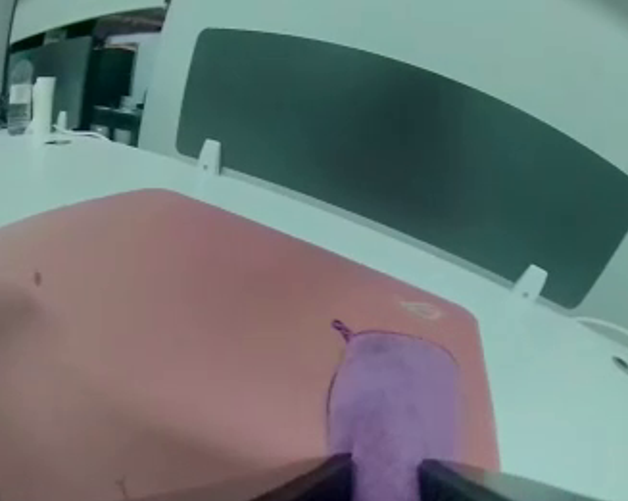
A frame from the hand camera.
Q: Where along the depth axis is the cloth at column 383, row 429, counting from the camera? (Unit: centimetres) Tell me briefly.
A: Roughly 9.5 cm.
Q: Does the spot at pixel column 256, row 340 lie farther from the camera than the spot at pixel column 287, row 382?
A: yes
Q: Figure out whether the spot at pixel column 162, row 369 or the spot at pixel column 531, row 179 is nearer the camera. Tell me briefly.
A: The spot at pixel column 162, row 369, I think.
